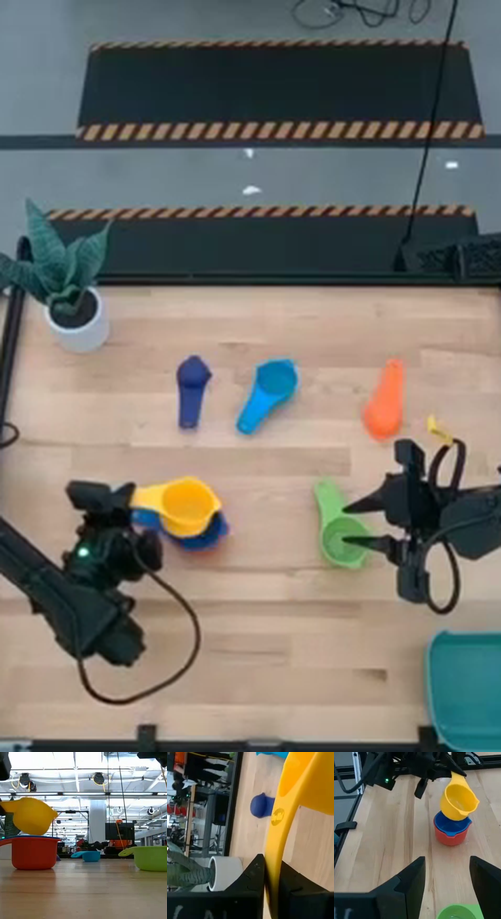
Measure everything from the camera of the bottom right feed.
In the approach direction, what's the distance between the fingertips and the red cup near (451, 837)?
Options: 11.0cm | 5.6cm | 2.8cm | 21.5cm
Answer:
21.5cm
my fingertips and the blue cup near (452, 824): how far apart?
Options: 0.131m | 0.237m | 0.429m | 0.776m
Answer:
0.237m
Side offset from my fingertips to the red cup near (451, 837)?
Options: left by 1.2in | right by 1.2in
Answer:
right by 1.2in
